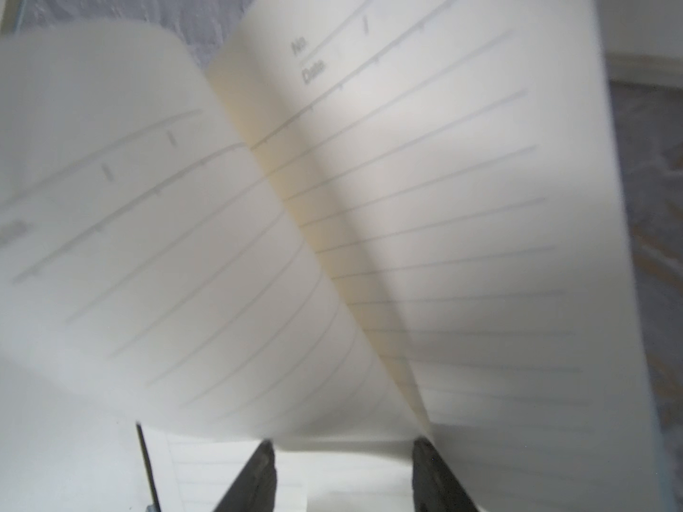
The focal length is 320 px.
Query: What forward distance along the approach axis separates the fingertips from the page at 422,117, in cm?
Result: 1.4 cm or so.
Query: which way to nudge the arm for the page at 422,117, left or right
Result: For the page at 422,117, it's right.
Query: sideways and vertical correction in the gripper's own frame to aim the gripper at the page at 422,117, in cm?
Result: You'd move 1.6 cm right and 8.6 cm up.
